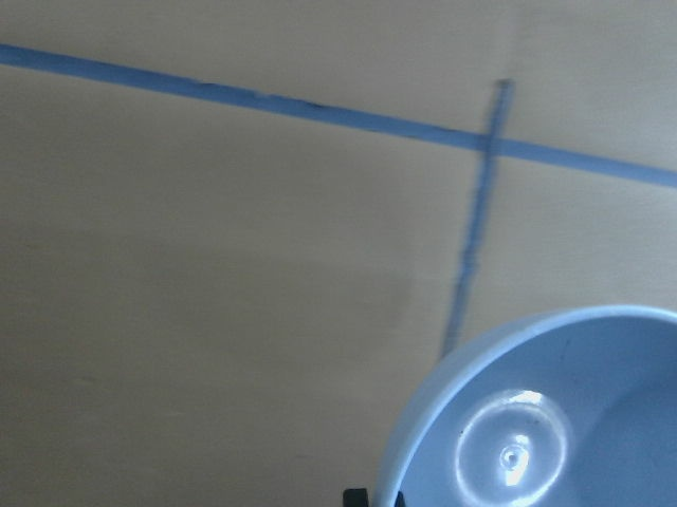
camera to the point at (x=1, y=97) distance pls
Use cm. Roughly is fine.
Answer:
25 centimeters.
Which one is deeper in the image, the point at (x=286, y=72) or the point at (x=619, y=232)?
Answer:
The point at (x=619, y=232).
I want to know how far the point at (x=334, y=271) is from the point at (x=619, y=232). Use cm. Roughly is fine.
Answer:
18 centimeters.
